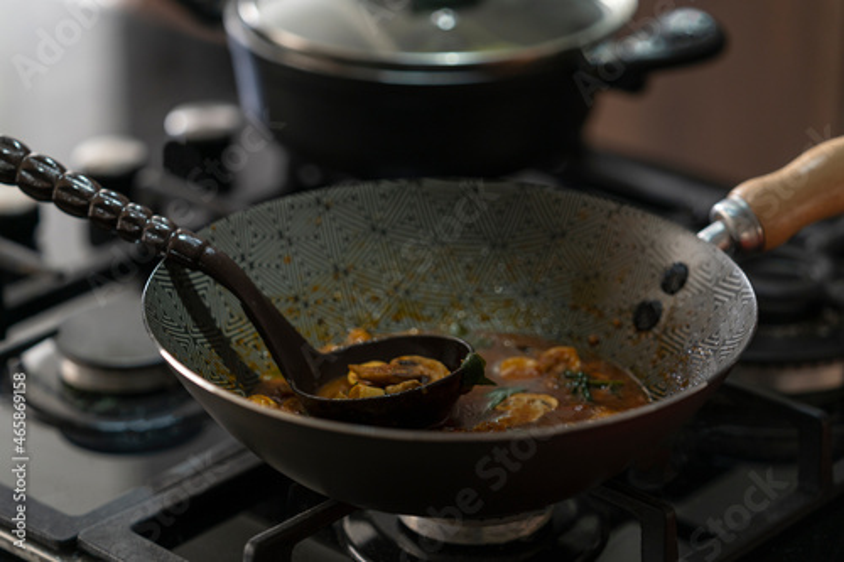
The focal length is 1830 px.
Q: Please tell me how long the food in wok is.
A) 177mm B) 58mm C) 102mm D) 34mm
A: A) 177mm
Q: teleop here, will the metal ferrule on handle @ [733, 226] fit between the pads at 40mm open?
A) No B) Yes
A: B) Yes
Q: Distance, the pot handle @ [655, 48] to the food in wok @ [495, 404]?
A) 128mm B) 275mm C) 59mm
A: B) 275mm
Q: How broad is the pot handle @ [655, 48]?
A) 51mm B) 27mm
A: B) 27mm
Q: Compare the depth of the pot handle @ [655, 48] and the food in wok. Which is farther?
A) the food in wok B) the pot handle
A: B) the pot handle
